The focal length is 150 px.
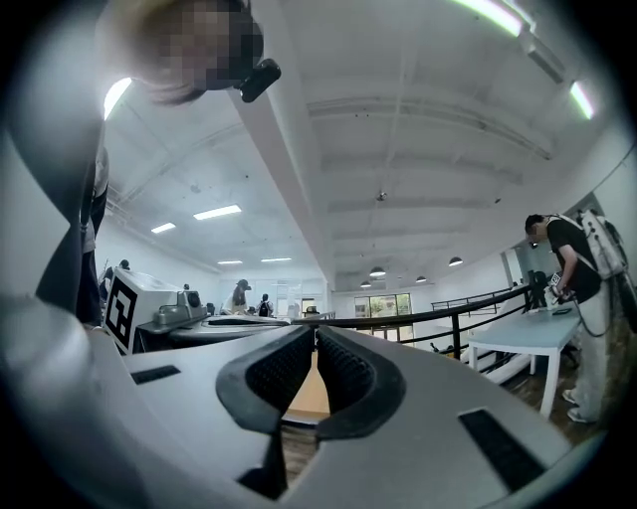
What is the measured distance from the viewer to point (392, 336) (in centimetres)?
782.4

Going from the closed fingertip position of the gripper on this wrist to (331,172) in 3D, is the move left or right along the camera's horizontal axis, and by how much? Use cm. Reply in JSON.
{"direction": "right", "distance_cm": 34.3}

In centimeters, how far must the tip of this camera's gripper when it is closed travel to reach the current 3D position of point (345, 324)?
136.3

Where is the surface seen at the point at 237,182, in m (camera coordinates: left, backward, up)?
(1.812, -3.092, 1.599)

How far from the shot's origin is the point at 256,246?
633.6 centimetres

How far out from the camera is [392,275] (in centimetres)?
749.0

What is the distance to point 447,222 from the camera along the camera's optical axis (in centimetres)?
443.0

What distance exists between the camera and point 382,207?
12.992 feet

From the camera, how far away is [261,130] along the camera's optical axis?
0.843 metres

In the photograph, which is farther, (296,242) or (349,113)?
(296,242)

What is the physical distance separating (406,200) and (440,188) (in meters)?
0.978

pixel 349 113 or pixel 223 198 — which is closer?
pixel 349 113

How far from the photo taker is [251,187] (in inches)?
130.01

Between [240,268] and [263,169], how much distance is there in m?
5.372

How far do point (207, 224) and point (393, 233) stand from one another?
262.53 inches

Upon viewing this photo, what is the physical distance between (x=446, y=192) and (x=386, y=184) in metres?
1.921

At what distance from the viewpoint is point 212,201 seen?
3581 mm

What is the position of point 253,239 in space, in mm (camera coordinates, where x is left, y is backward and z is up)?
(2486, -5758, 481)

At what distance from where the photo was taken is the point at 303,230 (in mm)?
2170

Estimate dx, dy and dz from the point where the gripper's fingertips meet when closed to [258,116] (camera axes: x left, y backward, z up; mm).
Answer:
(364, -643, 929)

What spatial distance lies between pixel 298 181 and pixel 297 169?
114 millimetres

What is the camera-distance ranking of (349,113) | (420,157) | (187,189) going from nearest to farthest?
(349,113) < (420,157) < (187,189)

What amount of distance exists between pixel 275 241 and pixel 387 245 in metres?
4.653

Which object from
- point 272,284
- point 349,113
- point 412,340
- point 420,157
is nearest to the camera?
point 412,340

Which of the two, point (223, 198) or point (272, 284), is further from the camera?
point (272, 284)

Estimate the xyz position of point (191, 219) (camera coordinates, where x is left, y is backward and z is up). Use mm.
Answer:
(4145, -4150, 1070)

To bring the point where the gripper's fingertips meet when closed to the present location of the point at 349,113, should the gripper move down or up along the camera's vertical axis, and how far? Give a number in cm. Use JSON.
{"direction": "up", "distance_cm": 197.6}
